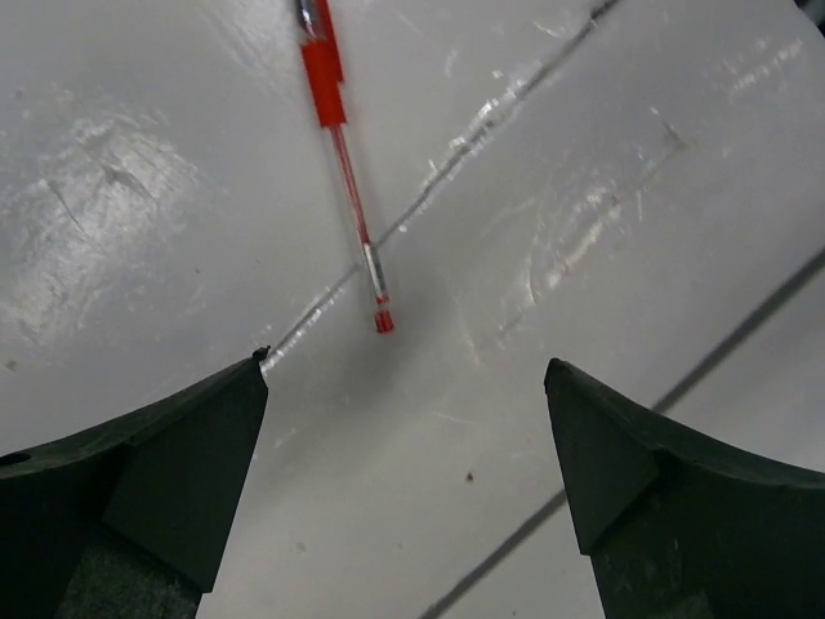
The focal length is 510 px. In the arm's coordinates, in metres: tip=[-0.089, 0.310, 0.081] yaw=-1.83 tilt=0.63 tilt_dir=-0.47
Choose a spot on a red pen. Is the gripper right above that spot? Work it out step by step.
Red pen: at (319, 45)
Where the gripper would land: (388, 312)
Gap right in the image ~ -0.023 m
Gap up in the image ~ 0.101 m
Image right, in the arm's axes = (cos(yaw), sin(yaw)) = (cos(-1.83), sin(-1.83)) = (-0.256, -0.967)
Image up, in the arm's axes = (-sin(yaw), cos(yaw)) = (0.967, -0.256)
Move = gap right * image right + gap up * image up = -0.023 * (-0.256, -0.967) + 0.101 * (0.967, -0.256) = (0.104, -0.004) m
New position = tip + move = (-0.089, 0.310) + (0.104, -0.004) = (0.015, 0.306) m
Length of the move = sqrt(0.104**2 + (-0.004)**2) = 0.104 m
Lined up (within 0.02 m)? 0.104 >= 0.02, so no
